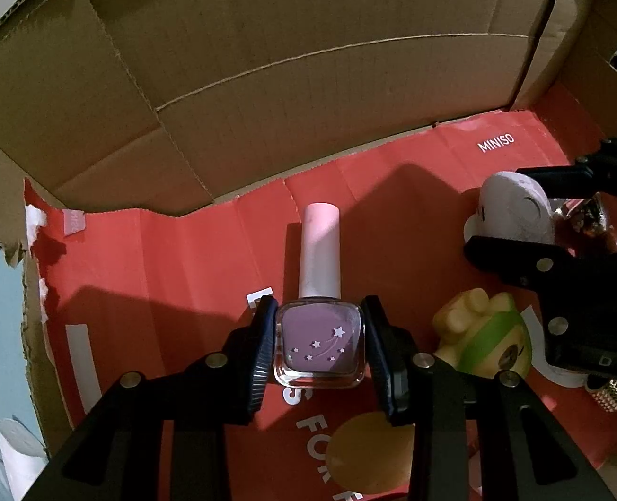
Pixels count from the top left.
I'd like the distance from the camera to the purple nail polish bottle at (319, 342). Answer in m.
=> 0.103
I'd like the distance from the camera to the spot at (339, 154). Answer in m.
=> 0.153
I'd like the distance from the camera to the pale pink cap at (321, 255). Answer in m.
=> 0.119
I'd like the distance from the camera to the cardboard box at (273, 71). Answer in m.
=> 0.094
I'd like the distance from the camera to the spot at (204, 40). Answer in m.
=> 0.072
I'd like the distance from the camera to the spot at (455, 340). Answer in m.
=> 0.090
